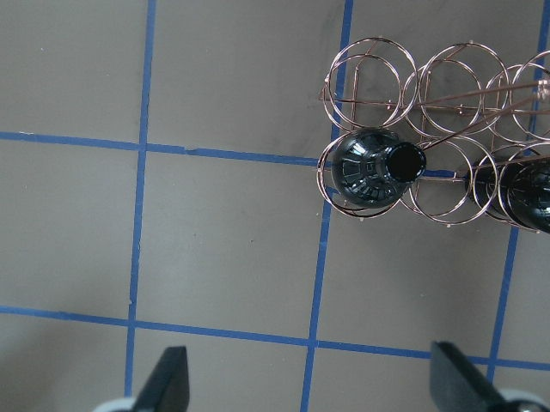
estimated depth of pixel (114, 67): 19.7 in
deeper object, pixel (402, 99) vs pixel (39, 313): pixel (39, 313)
Euclidean pixel (39, 313)–pixel (114, 67): 13.6 in
